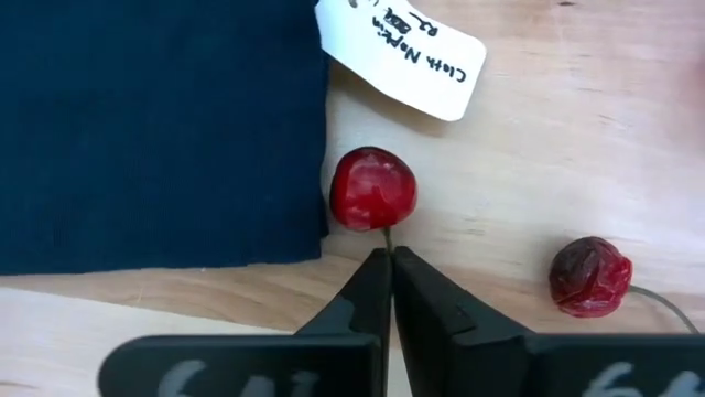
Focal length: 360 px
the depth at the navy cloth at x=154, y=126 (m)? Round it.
approx. 0.10 m
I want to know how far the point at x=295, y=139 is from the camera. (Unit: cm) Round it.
approx. 9 cm
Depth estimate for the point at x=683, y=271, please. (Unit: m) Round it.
approx. 0.11 m
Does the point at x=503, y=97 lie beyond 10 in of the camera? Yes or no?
no
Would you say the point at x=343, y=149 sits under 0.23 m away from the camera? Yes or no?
yes
